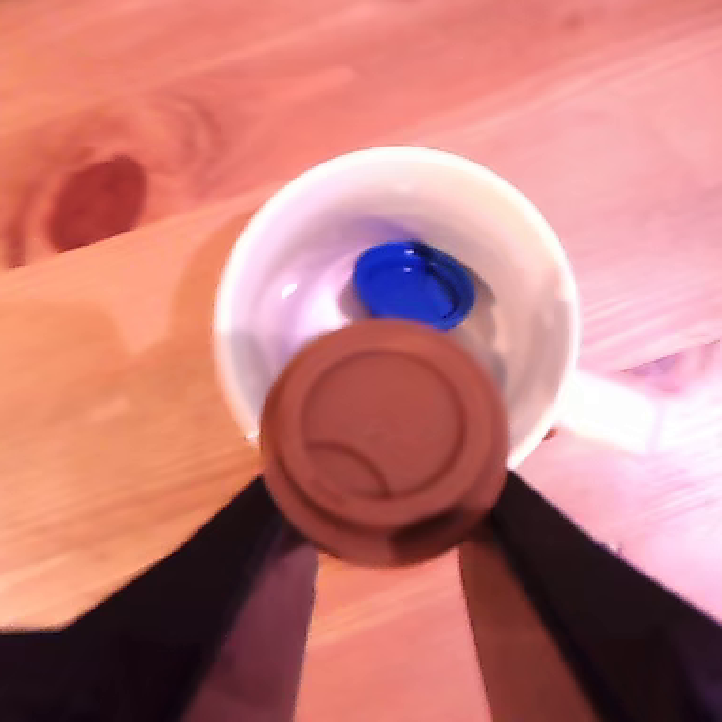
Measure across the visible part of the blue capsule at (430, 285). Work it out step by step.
Physical span ~ 3.8 cm
Opposite edges: (353, 271), (476, 294)
Apparent span = sqrt((476 - 353)**2 + (294 - 271)**2) = 125 px
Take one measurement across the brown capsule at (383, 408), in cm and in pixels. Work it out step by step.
Physical span ~ 2.6 cm
Opposite edges: (383, 320), (383, 566)
Apparent span = 566 - 320 = 246 px
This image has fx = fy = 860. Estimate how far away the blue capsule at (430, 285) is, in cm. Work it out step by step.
Depth = focal length * physical span / apparent span = 860 * 3.8 / 125 = 26.1 cm
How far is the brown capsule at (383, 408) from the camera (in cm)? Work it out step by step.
Depth = focal length * physical span / apparent span = 860 * 2.6 / 246 = 9.1 cm
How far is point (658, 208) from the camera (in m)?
0.278
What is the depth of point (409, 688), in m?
0.261
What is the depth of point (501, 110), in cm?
28.8
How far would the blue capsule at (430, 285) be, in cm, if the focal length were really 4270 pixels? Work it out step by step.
Depth = focal length * physical span / apparent span = 4270 * 3.8 / 125 = 129.8 cm
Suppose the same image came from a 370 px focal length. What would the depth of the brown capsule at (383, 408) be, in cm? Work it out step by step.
Depth = focal length * physical span / apparent span = 370 * 2.6 / 246 = 3.9 cm
